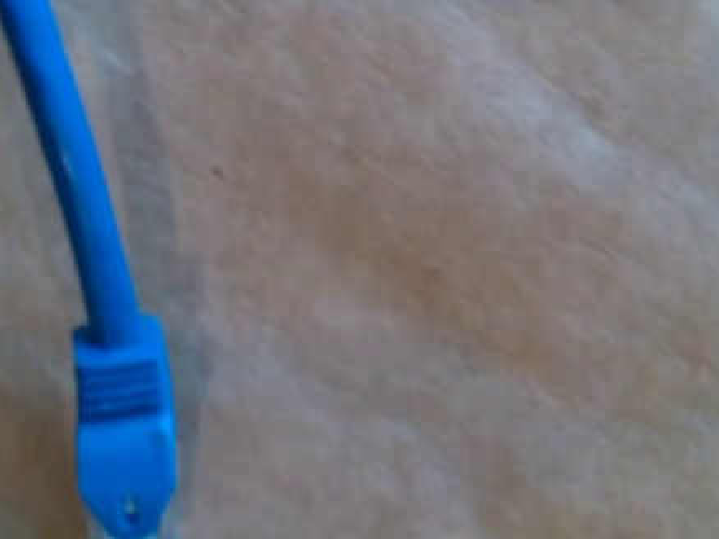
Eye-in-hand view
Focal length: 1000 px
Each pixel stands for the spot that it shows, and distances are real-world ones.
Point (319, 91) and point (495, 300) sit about 4.1 centimetres from each other.
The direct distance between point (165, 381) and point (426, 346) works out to 4.1 centimetres.
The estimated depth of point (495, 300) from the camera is 15.3 centimetres.
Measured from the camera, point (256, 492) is 16.0 centimetres away.
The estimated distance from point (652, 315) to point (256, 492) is 6.7 centimetres.
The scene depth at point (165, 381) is 13.7 centimetres.
